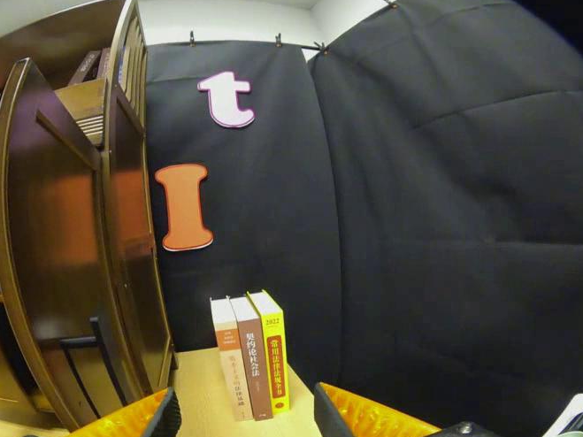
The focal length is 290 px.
greater camera distance (the spot at (297, 294), the spot at (411, 247)): spot at (297, 294)
range to the spot at (249, 77) (meters): 1.049
range delta the spot at (250, 186) minus the spot at (121, 89) (meters): 0.559
sensor-to-spot at (249, 272) distance (meters): 0.966
the spot at (462, 280) distance to camera (meters): 0.676
the spot at (462, 280) to the spot at (249, 272) straight line (meters): 0.701
measured distance the spot at (121, 89) to the spot at (297, 294) (meters): 0.913
